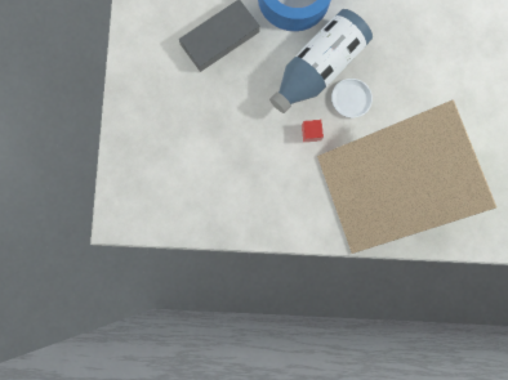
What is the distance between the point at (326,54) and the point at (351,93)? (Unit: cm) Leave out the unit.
8.4
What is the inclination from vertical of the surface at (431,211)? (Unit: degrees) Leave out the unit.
55
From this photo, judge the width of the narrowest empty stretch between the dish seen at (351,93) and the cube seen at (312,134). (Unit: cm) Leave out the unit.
3.0
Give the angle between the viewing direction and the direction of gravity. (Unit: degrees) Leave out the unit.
8
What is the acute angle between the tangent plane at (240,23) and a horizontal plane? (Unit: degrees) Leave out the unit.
0
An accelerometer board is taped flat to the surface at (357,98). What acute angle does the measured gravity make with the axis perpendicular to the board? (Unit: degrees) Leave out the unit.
0
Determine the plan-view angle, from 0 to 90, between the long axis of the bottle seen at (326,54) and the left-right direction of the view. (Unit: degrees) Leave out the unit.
47
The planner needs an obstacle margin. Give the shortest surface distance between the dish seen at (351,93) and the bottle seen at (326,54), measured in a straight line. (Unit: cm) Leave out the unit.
1.3
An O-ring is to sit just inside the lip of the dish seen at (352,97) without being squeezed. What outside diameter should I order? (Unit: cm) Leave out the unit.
5.6
